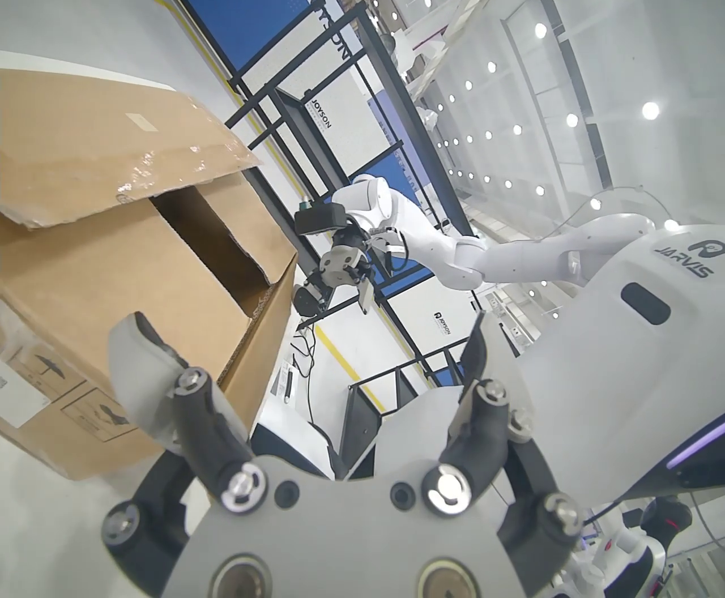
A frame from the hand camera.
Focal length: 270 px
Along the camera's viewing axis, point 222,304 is 0.22 m out.
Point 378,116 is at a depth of 2.55 m.
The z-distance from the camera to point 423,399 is 0.50 m.
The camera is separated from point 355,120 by 2.57 m.
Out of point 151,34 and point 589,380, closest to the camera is point 589,380.
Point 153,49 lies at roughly 1.62 m from the camera.
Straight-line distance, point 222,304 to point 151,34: 2.66 m.
